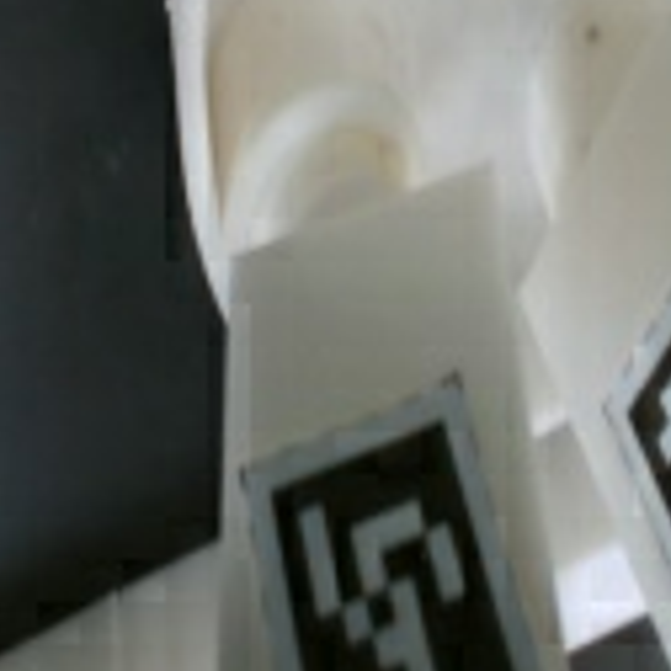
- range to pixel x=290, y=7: 131 mm
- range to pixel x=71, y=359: 169 mm
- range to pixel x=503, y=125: 155 mm
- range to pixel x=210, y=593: 194 mm
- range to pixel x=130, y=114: 149 mm
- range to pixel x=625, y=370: 129 mm
